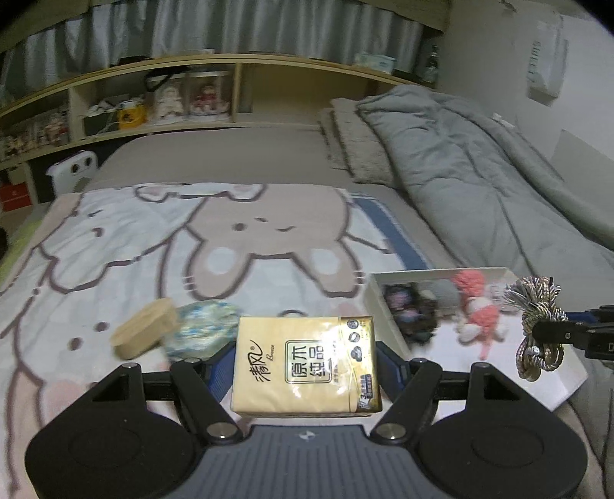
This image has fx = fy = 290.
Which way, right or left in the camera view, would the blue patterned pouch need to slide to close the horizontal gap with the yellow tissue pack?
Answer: right
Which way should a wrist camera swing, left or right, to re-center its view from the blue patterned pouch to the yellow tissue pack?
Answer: right
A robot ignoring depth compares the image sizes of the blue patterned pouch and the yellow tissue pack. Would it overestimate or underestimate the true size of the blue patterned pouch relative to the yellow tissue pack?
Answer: underestimate
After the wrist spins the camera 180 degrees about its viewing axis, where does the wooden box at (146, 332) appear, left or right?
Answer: right
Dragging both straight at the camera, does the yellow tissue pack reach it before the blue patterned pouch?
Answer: yes
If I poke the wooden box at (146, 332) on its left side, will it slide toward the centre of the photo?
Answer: yes
